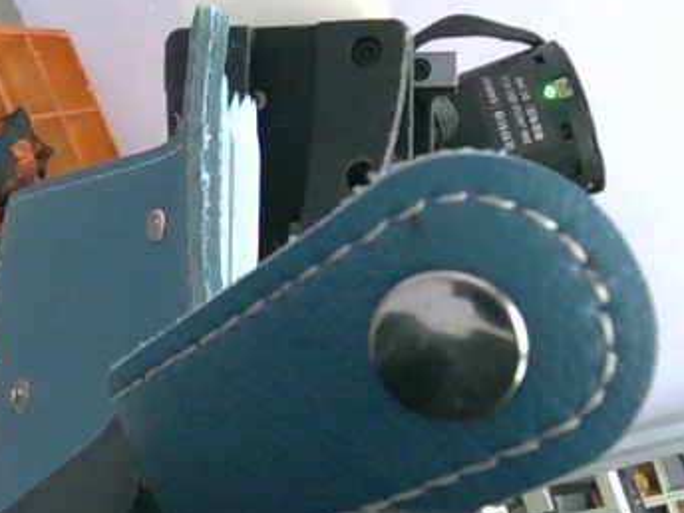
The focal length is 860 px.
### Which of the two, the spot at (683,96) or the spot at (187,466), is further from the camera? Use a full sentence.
Of the spot at (683,96) and the spot at (187,466), the more distant from the viewpoint is the spot at (683,96).

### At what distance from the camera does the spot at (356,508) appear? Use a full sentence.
The picture puts the spot at (356,508) at a depth of 2.9 in.

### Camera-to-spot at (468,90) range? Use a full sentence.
Seen from the camera, the spot at (468,90) lies at a depth of 11.8 in.

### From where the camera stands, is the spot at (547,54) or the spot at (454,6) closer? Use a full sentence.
For the spot at (547,54) versus the spot at (454,6), closer to the camera is the spot at (547,54).

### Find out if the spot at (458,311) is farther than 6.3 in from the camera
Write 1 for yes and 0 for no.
0

